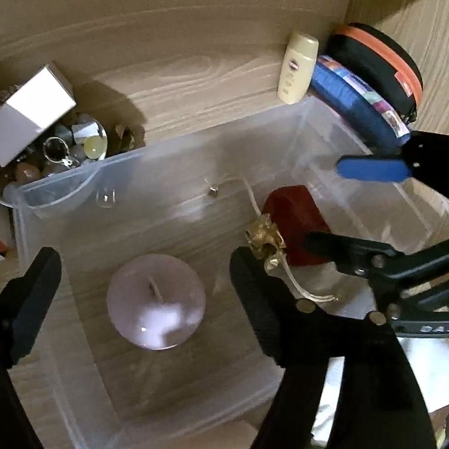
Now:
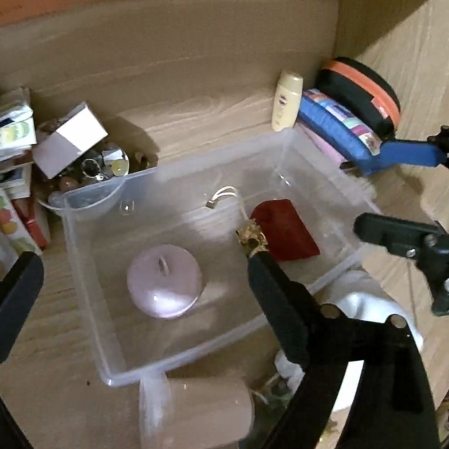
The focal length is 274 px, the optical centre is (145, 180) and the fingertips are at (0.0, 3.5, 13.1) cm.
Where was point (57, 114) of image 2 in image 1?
[13, 81]
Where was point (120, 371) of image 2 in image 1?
[103, 440]
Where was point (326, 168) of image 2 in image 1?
[347, 148]
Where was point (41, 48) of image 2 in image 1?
out of view
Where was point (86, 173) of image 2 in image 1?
[50, 157]
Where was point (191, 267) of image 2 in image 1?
[192, 286]
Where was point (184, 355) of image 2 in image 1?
[192, 415]
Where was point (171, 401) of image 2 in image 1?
out of view
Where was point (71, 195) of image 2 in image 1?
[30, 189]
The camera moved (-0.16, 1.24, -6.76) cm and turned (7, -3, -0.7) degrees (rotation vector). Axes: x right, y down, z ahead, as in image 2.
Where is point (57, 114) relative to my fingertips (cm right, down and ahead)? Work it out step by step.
Match in image 1: (13, 81)
Lens distortion: too large to triangulate
Estimated depth ≈ 29.2 cm
Right of the camera ≈ -10.1 cm
Down from the camera ≈ -7.5 cm
From the fingertips = (right, down, depth) − fingertips = (-10.1, -7.5, 29.2) − (0.0, 3.5, 13.1) = (-10.1, -11.0, 16.1) cm
Would the fingertips close on that exact spot? no
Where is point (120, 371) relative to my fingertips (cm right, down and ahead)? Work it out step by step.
Match in image 1: (103, 440)
Lens distortion: too large to triangulate
Estimated depth ≈ 12.9 cm
Right of the camera ≈ -1.4 cm
Down from the camera ≈ 11.0 cm
From the fingertips = (right, down, depth) − fingertips = (-1.4, 11.0, 12.9) − (0.0, 3.5, 13.1) = (-1.4, 7.5, -0.2) cm
Would the fingertips close on that exact spot? no
